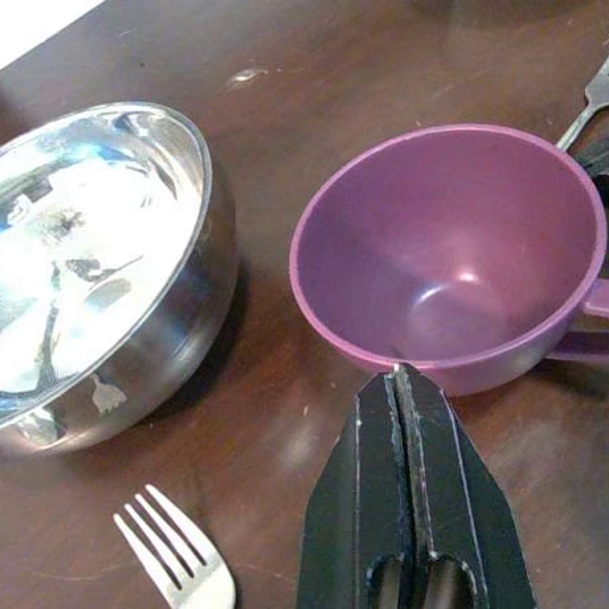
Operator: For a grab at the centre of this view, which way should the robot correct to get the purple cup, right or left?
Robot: right
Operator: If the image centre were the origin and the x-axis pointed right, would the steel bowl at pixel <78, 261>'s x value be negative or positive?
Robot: negative
